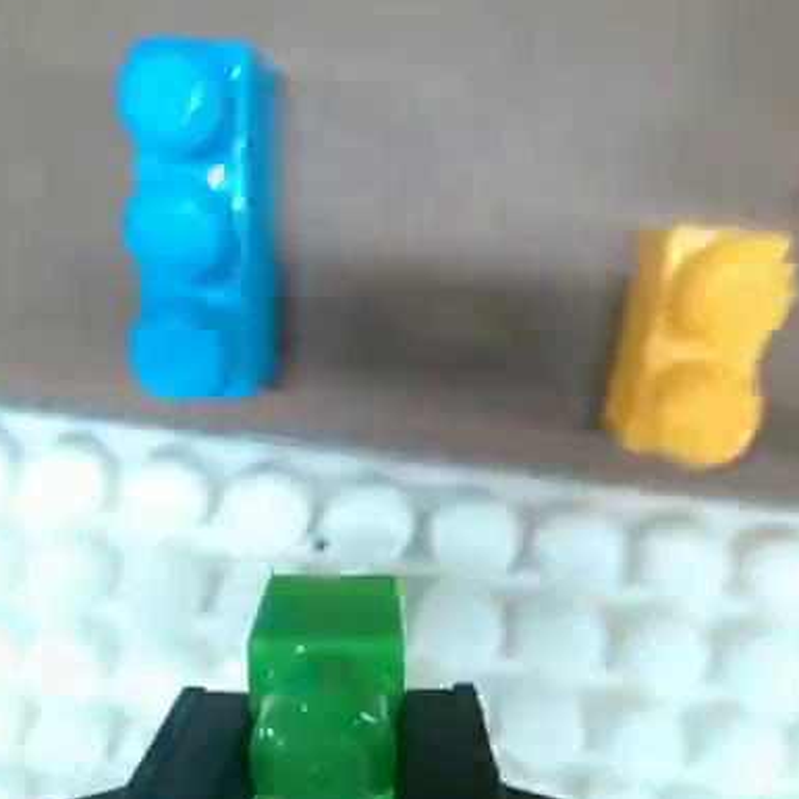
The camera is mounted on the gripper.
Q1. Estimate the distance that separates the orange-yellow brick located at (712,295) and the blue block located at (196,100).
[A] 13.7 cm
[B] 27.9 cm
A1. [A]

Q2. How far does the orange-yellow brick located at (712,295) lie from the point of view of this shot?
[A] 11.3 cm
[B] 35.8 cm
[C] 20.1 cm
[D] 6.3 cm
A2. [C]

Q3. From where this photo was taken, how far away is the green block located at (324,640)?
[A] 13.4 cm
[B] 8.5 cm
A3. [A]

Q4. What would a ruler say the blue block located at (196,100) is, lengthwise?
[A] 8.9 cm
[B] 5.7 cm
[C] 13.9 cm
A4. [A]

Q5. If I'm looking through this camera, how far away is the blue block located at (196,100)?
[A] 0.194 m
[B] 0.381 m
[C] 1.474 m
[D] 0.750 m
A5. [A]

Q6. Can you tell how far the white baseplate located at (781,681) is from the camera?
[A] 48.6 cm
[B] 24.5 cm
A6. [B]

